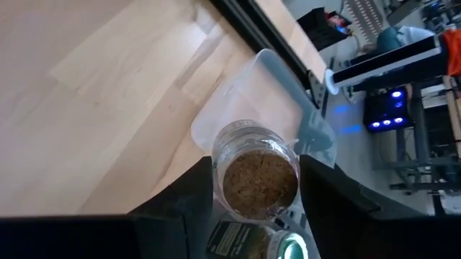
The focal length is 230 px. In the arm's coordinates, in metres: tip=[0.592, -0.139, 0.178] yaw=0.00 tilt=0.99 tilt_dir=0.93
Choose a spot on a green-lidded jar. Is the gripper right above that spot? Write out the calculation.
Green-lidded jar: pixel (240, 240)
Where the gripper would land: (252, 169)
Gap right in the picture ≈ 0.095 m, after correcting for the viewing angle (in raw pixels, the point is left of the landing spot)
Gap up in the picture ≈ -0.041 m
Picture right, in the arm's axes = (cos(yaw), sin(yaw)) = (cos(0.00), sin(0.00)) = (1.000, 0.000)
Picture up, in the arm's axes = (-sin(yaw), cos(yaw)) = (0.000, 1.000)
Move = gap right × picture right + gap up × picture up = 0.095 × (1.000, 0.000) + (-0.041) × (0.000, 1.000) = (0.095, -0.041) m
Target = tip + move = (0.592, -0.139) + (0.095, -0.041) = (0.687, -0.180) m
Length of the move = √(0.095² + (-0.041)²) = 0.103 m
Lined up (within 0.02 m)? 0.103 ≥ 0.02, so no
